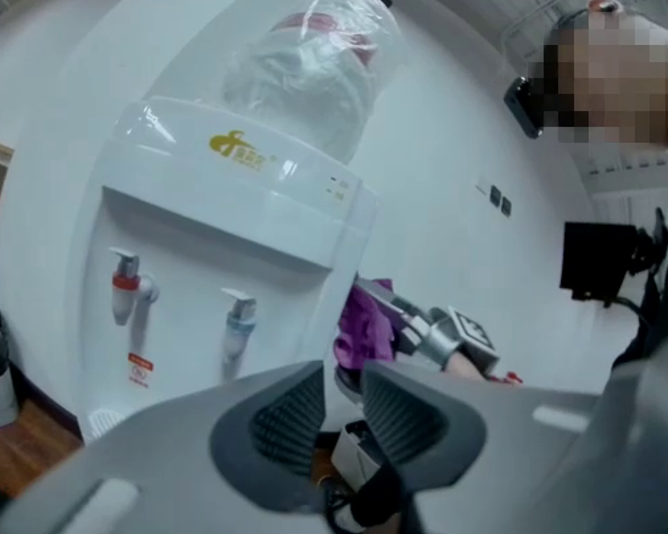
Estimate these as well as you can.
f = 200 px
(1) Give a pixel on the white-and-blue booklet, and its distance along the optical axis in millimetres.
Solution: I don't see any white-and-blue booklet in this image.
(2) Find the blue tap. Give the pixel, then the depth in millimetres.
Solution: x=237, y=320, 152mm
(3) the spot at pixel x=160, y=188 further than 290mm from cam
Solution: no
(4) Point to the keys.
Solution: I can't tell, because I don't see any keys.
